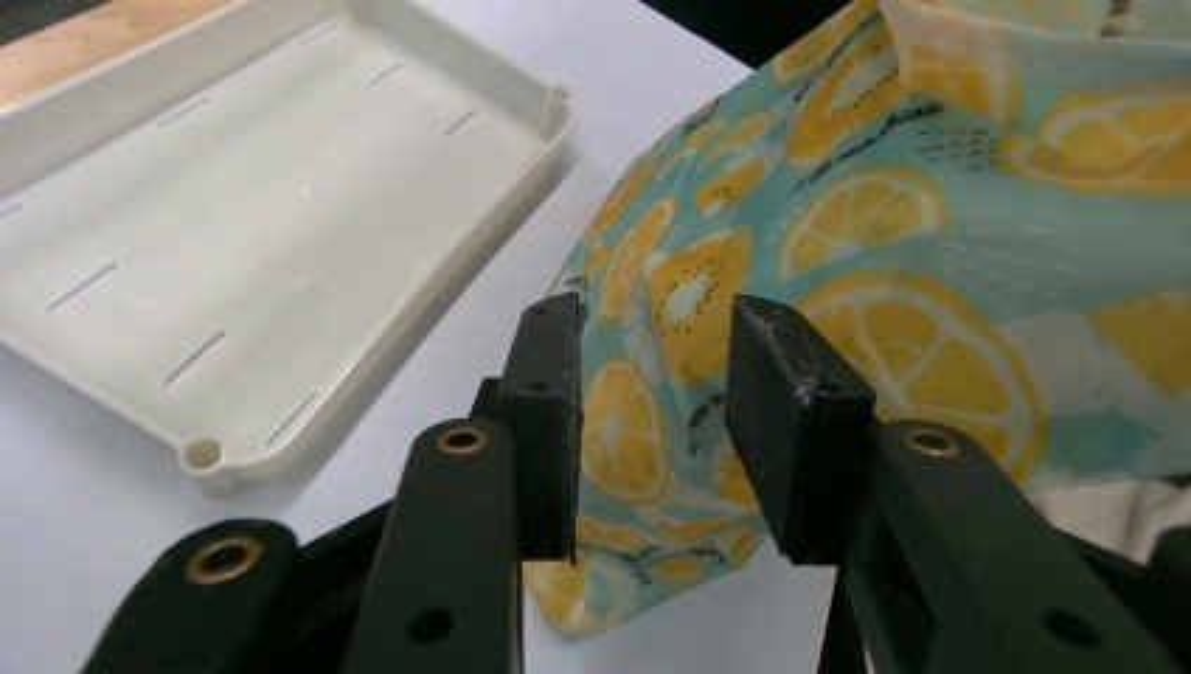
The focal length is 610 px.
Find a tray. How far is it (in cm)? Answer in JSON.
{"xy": [265, 186], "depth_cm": 35.0}
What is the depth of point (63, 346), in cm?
27.4
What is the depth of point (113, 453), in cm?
26.4
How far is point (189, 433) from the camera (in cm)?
27.4
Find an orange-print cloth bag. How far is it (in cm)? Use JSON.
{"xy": [925, 186], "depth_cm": 12.4}
